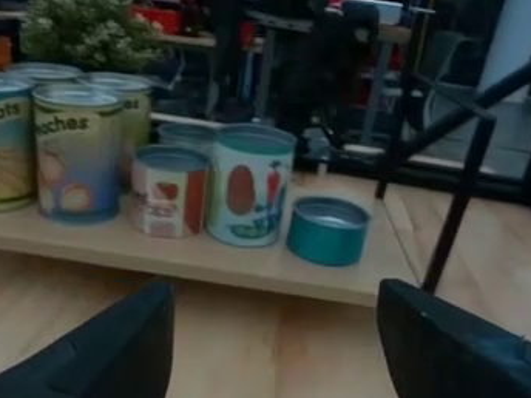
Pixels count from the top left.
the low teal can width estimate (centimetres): 5.8
